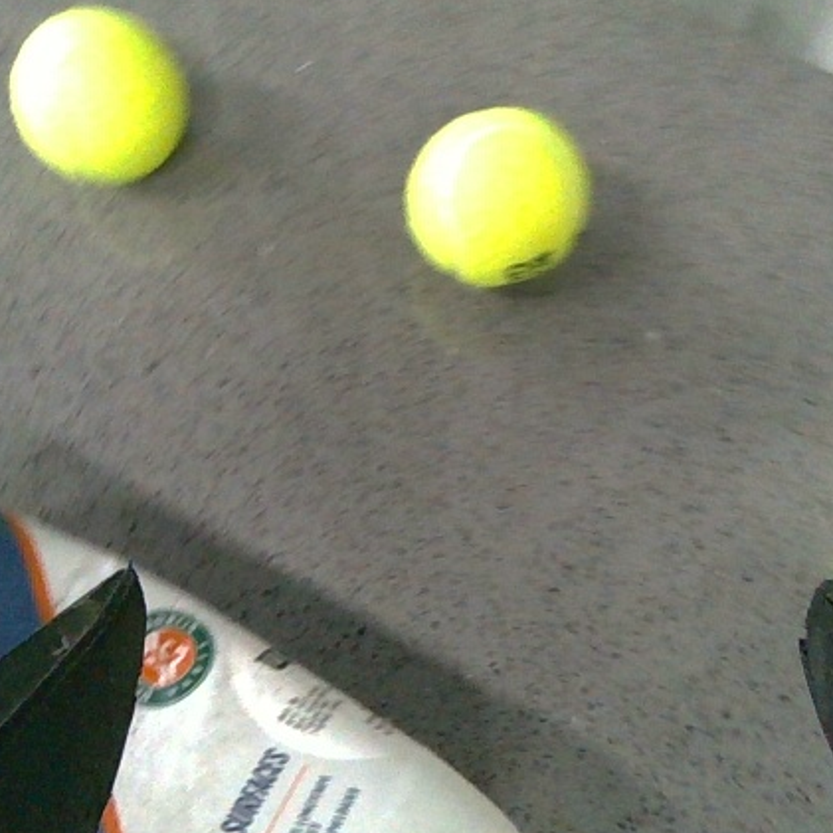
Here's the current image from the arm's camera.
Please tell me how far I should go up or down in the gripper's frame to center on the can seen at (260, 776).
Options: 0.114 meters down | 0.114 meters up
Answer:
0.114 meters down
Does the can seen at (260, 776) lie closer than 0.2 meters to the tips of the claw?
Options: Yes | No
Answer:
Yes
